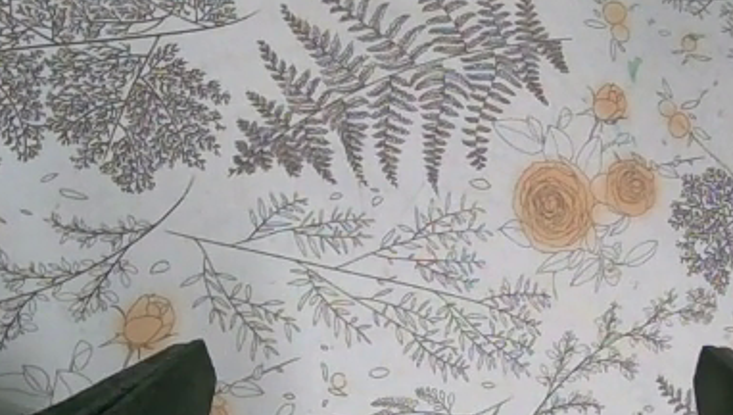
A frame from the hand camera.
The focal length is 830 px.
Where along the depth axis is the surface at x=534, y=100, counting from the camera in m? -> 0.362 meters
Can you tell how far the surface at x=417, y=285 is from the camera in m? -> 0.334 meters
What's the camera's distance to the surface at x=622, y=367 in m? -> 0.353 meters
For this image, determine the depth of the surface at x=605, y=308. Give it in m. -> 0.356 meters
distance camera the surface at x=565, y=41
Give it in m. -> 0.371 meters
How far is the surface at x=459, y=135 from me, looking through this camera in m? -> 0.350 meters
Please tell me the depth of the surface at x=595, y=79 as seen from the camera. Give it in m. -> 0.373 meters
